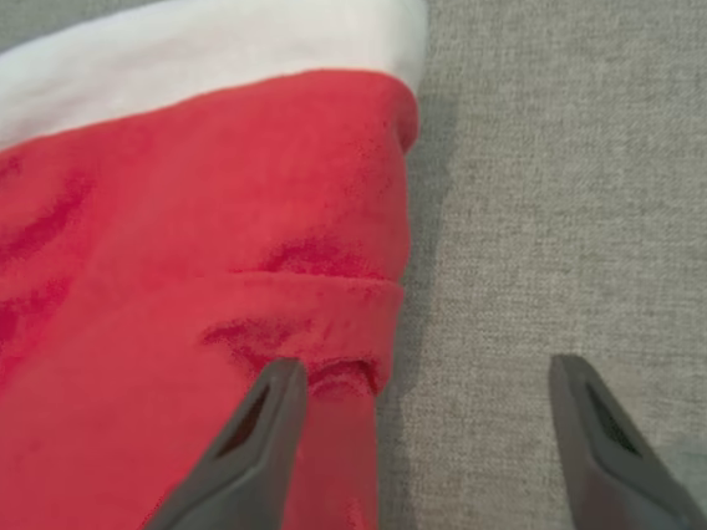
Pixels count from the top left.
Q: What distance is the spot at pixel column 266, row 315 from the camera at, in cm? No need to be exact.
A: Around 12 cm.
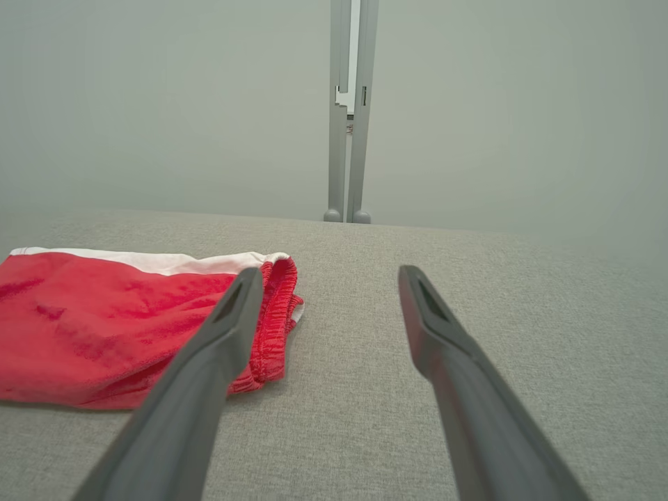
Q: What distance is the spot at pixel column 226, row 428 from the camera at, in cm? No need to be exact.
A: Around 22 cm.
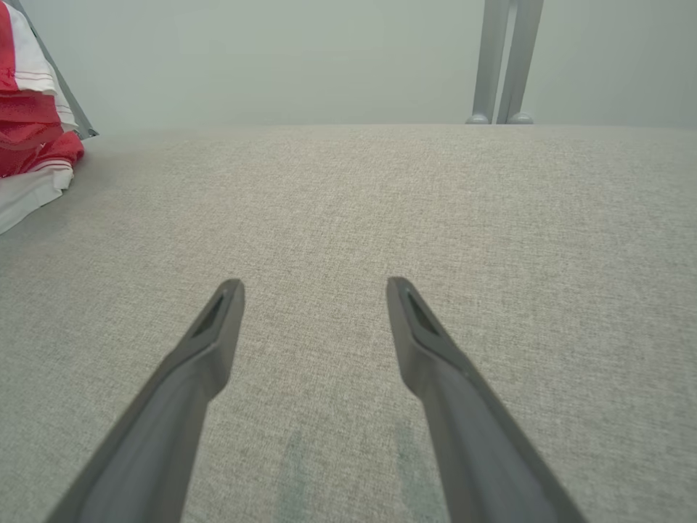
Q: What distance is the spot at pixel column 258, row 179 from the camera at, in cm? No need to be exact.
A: Around 32 cm.
